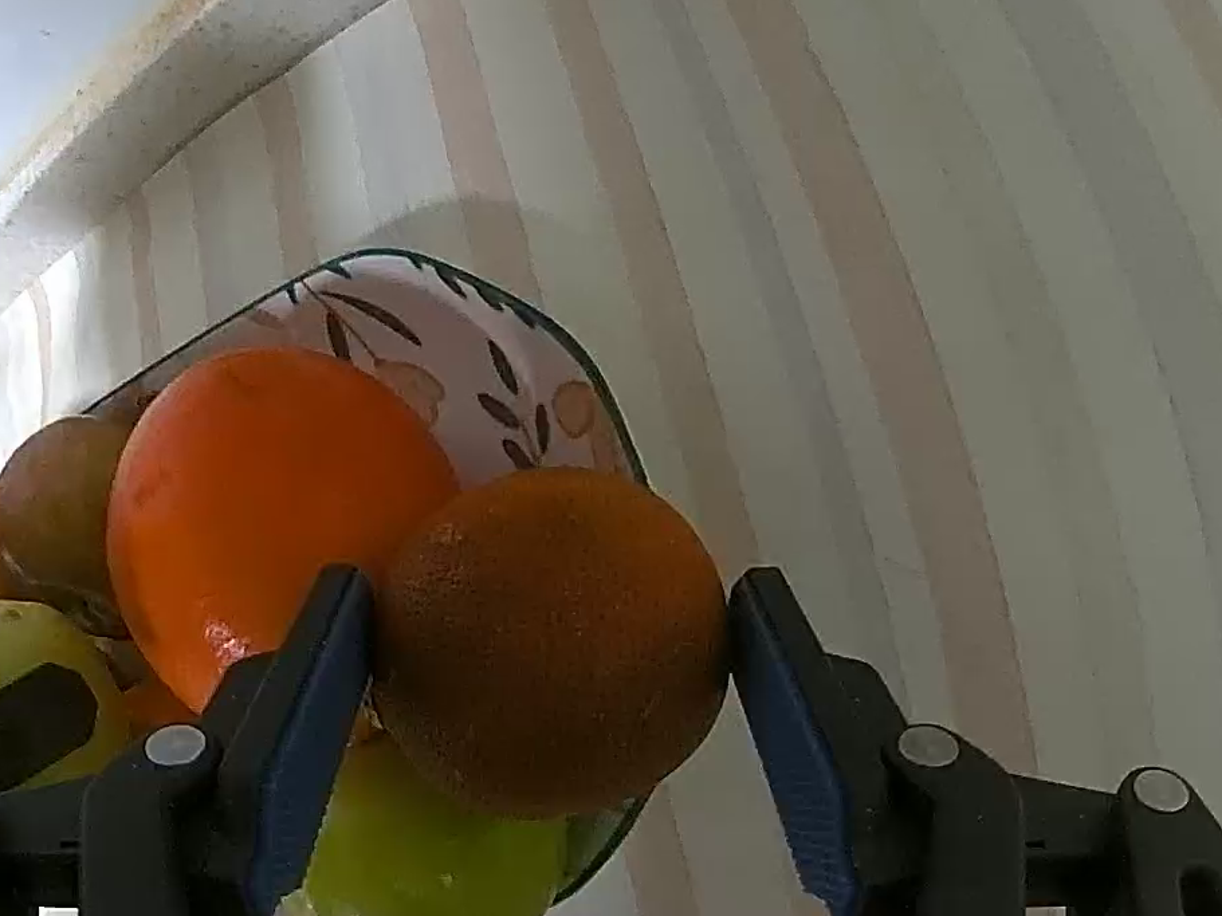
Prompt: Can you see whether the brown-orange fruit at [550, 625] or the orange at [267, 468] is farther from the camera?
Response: The orange lies farther out.

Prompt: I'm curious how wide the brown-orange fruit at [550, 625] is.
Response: That'd be about 1.8 in.

